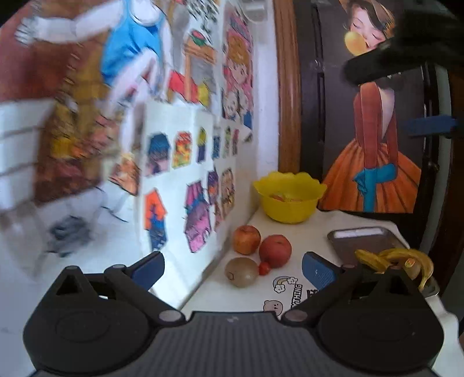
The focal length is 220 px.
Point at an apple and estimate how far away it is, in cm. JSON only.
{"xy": [276, 248], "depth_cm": 41.5}
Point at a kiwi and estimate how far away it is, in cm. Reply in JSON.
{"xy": [240, 270], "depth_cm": 36.0}
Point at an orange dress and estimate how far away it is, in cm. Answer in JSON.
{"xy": [366, 151], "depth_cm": 84.1}
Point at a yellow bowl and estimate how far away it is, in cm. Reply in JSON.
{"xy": [300, 191], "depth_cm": 70.5}
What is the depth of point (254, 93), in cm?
61.5
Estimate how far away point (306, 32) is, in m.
0.713
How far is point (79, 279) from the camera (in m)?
0.073
